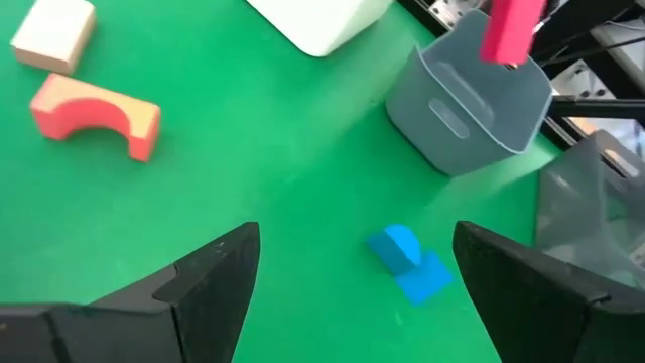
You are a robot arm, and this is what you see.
Q: In the eye-in-hand camera, how far vertically is the small blue block seen at (x=421, y=282) from the gripper's approach line?
A. 11.3 cm down B. 11.3 cm up
A: A
Q: How far is the small notched red plastic block seen at (x=73, y=106) from the tool's pointing line, up or down, in the wrist camera image?
A. 3.3 cm down B. 3.3 cm up
A: B
Q: The small blue block seen at (x=421, y=282) is on the left or the right of the end effector?
A. right B. left
A: A
